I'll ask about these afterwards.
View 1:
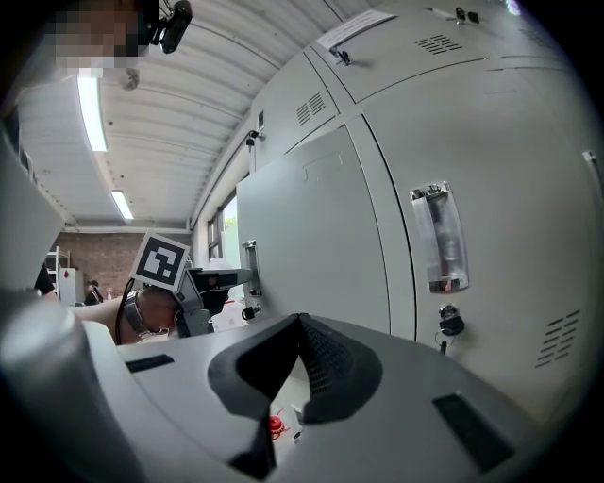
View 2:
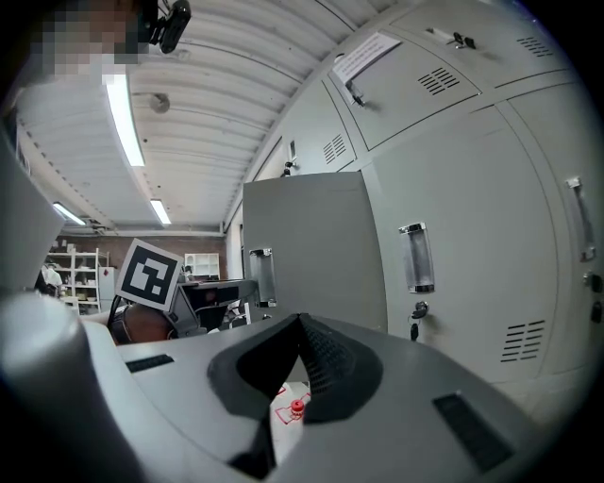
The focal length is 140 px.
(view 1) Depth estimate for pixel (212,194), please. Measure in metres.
2.21
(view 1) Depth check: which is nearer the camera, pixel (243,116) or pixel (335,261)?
pixel (335,261)
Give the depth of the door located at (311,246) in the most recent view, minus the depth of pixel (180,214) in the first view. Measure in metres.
-2.68
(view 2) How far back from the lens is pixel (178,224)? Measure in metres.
3.20
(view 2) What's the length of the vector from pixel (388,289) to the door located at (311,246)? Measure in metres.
0.16
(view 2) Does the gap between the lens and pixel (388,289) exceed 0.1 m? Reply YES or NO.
YES.
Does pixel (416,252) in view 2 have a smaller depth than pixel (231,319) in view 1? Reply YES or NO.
YES.
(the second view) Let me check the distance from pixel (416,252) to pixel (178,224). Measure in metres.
4.71
